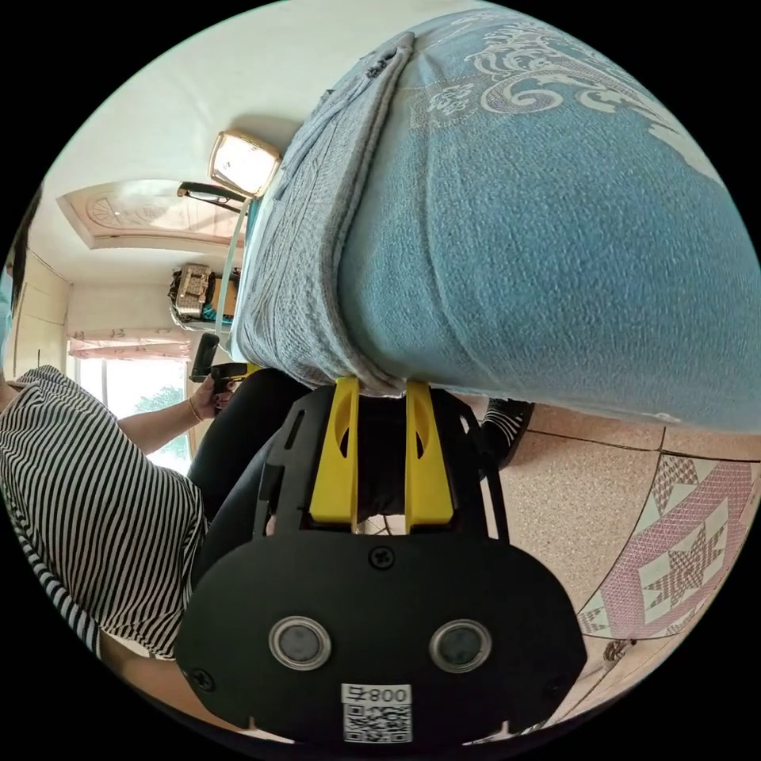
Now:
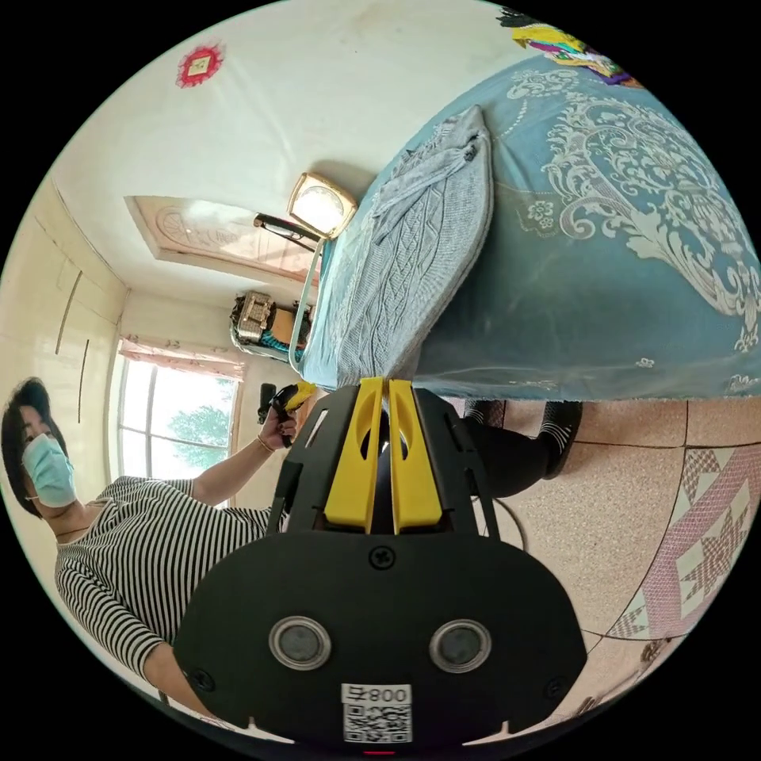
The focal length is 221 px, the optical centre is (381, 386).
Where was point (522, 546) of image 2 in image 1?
hidden
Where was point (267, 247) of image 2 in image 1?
[197, 216]
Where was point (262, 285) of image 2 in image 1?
[198, 256]
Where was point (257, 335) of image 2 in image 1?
[197, 310]
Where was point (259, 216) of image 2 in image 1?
[183, 185]
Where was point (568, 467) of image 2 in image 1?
[519, 458]
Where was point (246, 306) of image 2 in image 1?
[183, 281]
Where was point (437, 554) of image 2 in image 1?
on the gripper
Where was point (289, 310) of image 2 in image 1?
[230, 278]
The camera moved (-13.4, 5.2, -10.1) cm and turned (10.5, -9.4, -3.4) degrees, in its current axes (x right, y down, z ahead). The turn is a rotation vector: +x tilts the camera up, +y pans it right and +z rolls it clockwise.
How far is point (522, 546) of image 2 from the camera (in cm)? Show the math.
Match in image 1: hidden, so can't triangulate
Estimated depth ≈ 53.5 cm
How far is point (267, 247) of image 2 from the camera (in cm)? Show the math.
Match in image 1: (197, 216)
Lens distortion: too large to triangulate
Estimated depth ≈ 151.2 cm
